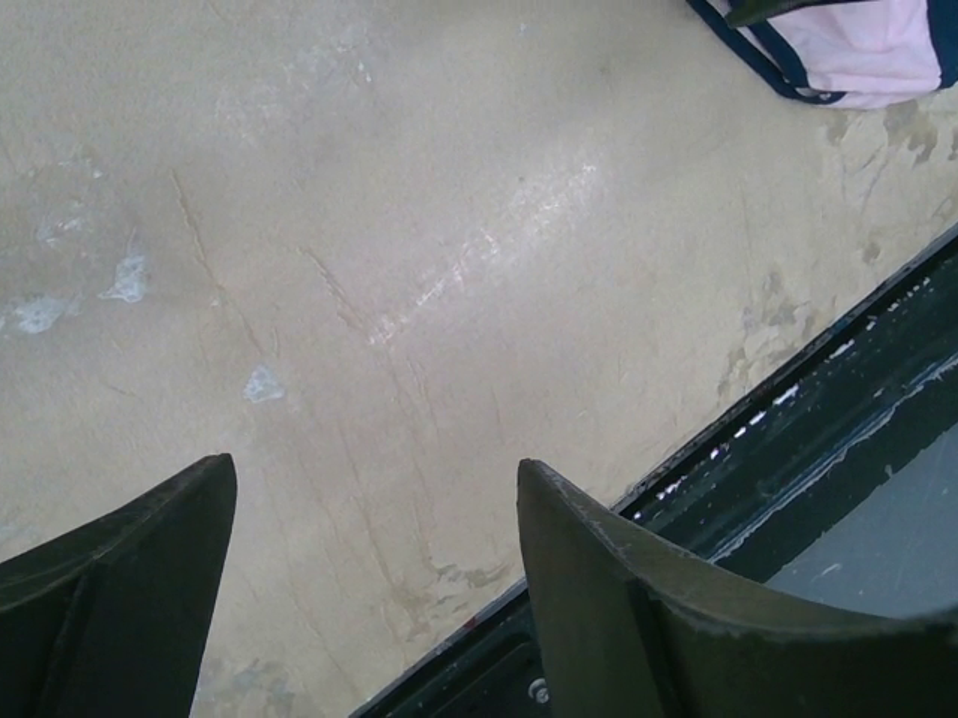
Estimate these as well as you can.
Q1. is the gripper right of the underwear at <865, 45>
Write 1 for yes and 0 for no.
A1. 0

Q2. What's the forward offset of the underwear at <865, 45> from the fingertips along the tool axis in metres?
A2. 0.262

